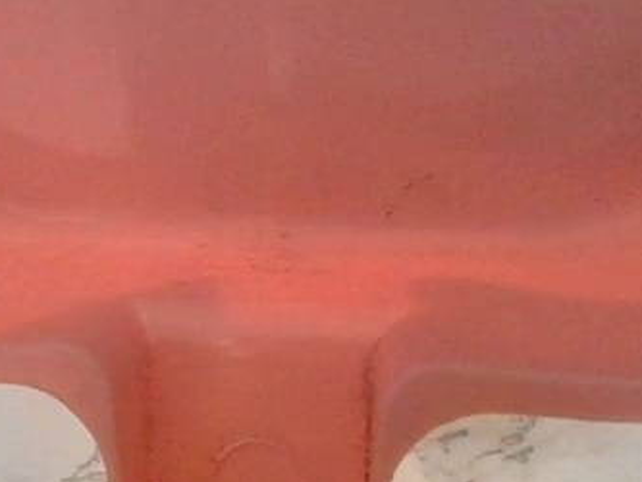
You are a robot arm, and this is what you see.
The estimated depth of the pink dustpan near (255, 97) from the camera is 9.3 cm.
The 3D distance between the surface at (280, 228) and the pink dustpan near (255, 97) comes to 1.6 cm.
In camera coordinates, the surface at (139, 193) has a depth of 9.5 cm.
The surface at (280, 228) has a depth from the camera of 9.5 cm.
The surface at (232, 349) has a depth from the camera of 6.8 cm.
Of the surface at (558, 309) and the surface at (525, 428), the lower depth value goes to the surface at (558, 309).
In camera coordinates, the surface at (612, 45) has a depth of 9.0 cm.
